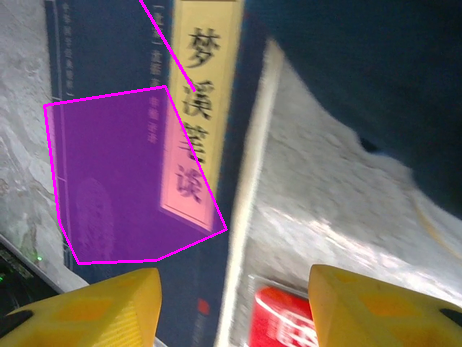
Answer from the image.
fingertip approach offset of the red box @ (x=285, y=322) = 0.015 metres
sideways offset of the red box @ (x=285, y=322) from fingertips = 0.023 metres to the right
